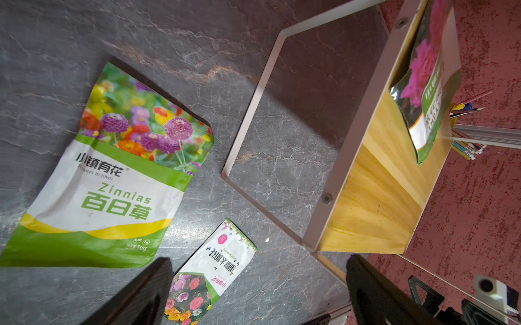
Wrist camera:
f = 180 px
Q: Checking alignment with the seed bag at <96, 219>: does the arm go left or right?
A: Left.
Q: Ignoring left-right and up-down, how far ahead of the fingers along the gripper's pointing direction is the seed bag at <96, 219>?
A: ~0.075 m.
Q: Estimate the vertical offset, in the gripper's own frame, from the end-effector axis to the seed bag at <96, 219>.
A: Down by 0.042 m.
